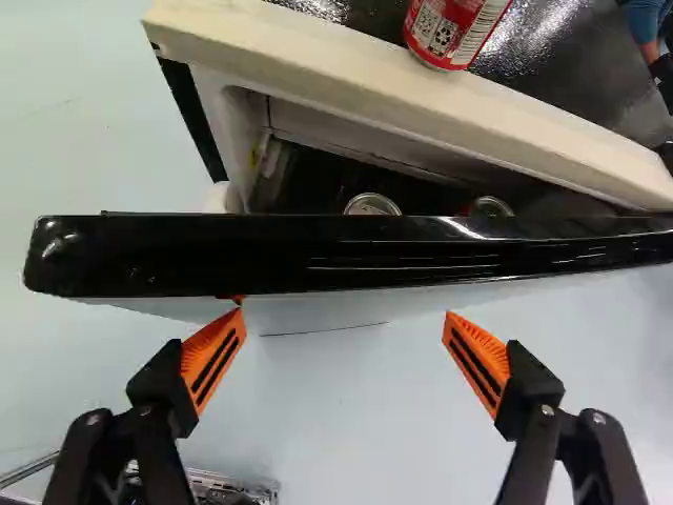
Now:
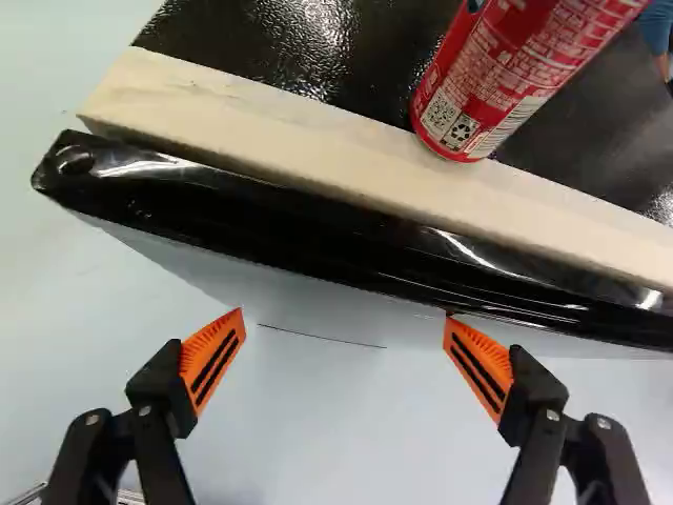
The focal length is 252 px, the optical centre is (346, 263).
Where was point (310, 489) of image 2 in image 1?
[320, 460]
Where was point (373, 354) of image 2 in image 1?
[377, 331]
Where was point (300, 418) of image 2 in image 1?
[308, 392]
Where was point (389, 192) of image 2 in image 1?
[393, 87]
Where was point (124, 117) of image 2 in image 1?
[180, 23]
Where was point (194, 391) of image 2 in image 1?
on the gripper
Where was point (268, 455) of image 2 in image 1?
[278, 427]
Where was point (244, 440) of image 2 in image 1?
[254, 413]
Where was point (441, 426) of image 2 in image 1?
[445, 399]
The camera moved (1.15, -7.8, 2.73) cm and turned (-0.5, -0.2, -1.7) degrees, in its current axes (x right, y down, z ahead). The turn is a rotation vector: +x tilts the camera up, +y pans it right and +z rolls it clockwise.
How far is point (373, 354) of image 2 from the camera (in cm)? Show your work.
In image 1: (377, 331)
Lens distortion: small
Without the rotation = (377, 331) rotated by (0.5, 0.2, 1.7) degrees = (376, 330)
Disparity in y = 330 − 354 = -24 px
Pixels from centre = 330 − 263 = 67 px
Depth = (focal length × move down − pixels from centre × move ahead) ÷ disparity = (252 × (-7.8) − 67 × 2.73) ÷ (-24) = (-1965.6 − 182.91) ÷ (-24) = -2148.51 ÷ (-24) = 89.5 cm
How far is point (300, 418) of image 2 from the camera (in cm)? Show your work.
In image 1: (308, 392)
Lens distortion: small
Without the rotation = (308, 392) rotated by (0.5, 0.2, 1.7) degrees = (305, 388)
Disparity in y = 388 − 418 = -30 px
Pixels from centre = 388 − 263 = 125 px
Depth = (focal length × move down − pixels from centre × move ahead) ÷ disparity = (252 × (-7.8) − 125 × 2.73) ÷ (-30) = (-1965.6 − 341.25) ÷ (-30) = -2306.85 ÷ (-30) = 76.9 cm
